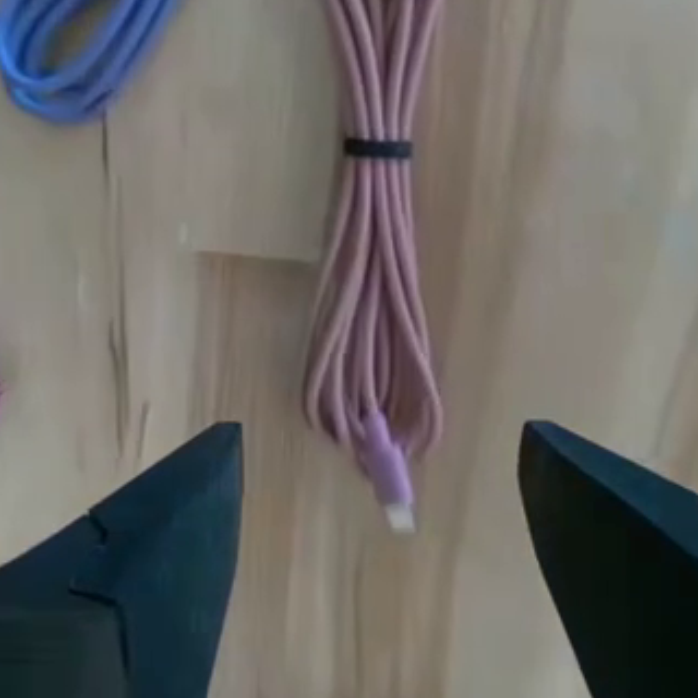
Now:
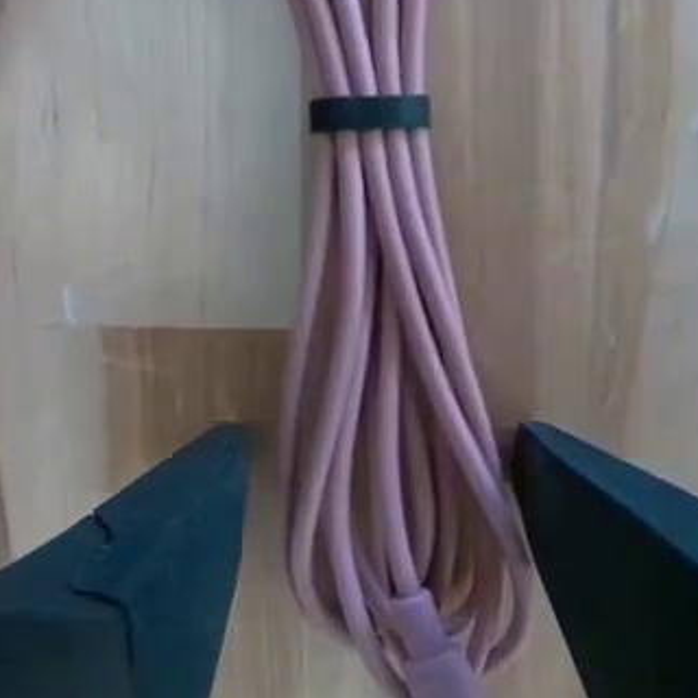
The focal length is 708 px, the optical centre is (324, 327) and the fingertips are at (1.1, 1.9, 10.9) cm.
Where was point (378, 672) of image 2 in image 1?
[352, 466]
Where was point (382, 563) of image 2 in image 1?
[357, 399]
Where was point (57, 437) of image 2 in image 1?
[166, 316]
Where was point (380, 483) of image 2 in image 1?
[361, 355]
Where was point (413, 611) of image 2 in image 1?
[375, 432]
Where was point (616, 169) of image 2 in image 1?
[513, 182]
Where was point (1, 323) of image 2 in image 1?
[136, 243]
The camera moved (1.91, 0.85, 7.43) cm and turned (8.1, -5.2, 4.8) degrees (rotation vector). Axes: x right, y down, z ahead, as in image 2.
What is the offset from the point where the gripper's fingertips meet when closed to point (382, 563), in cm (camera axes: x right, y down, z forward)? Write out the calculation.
Same point in image 1: (357, 399)
Lens distortion: small
Corrected for the turn = (357, 399) rotated by (-8.1, 5.2, -4.8) degrees = (434, 497)
Disparity in y = 497 - 563 = -66 px
Pixels from centre = 497 - 327 = 170 px
Depth = (focal length × move down - pixels from centre × move ahead) / disparity = (708 × 0.85 - 170 × 7.43) / (-66) = (601.8 - 1263.1) / (-66) = -661.3 / (-66) = 10.0 cm
Right of the camera = (x - centre x) × depth / focal length = (382 - 324) × 10.0 / 708 = 0.8 cm
Down from the camera = (y - centre y) × depth / focal length = (563 - 327) × 10.0 / 708 = 3.3 cm
Offset = (right, down, depth) - fingertips = (0.8, 3.3, 10.0) - (1.1, 1.9, 10.9) = (-0.3, 1.4, -0.9) cm
If I closed now, would that point be between the fingertips? maybe
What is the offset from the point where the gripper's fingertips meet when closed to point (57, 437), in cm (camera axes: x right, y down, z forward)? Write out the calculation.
Same point in image 1: (166, 316)
Lens distortion: small
Corrected for the turn = (166, 316) rotated by (-8.1, 5.2, -4.8) degrees = (235, 426)
Disparity in x = 235 - 57 = 178 px
Pixels from centre = 235 - 324 = -89 px
Depth = (focal length × move right - pixels from centre × move ahead) / disparity = (708 × 1.91 - (-89) × 7.43) / 178 = (1352.28 - (-661.27)) / 178 = 2013.55 / 178 = 11.3 cm
Right of the camera = (x - centre x) × depth / focal length = (57 - 324) × 11.3 / 708 = -4.3 cm
Down from the camera = (y - centre y) × depth / focal length = (437 - 327) × 11.3 / 708 = 1.8 cm
Offset = (right, down, depth) - fingertips = (-4.3, 1.8, 11.3) - (1.1, 1.9, 10.9) = (-5.4, -0.1, 0.4) cm
If I closed now, would that point be between the fingertips? no
